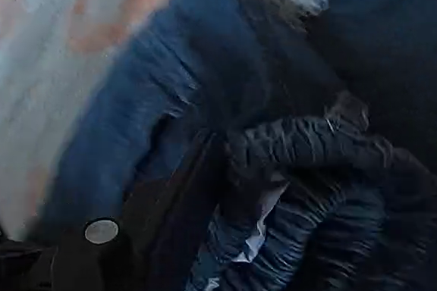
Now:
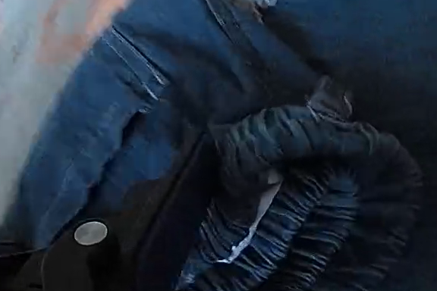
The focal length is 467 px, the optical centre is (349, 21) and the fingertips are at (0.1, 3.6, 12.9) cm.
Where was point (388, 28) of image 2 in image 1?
[427, 47]
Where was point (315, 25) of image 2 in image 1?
[356, 39]
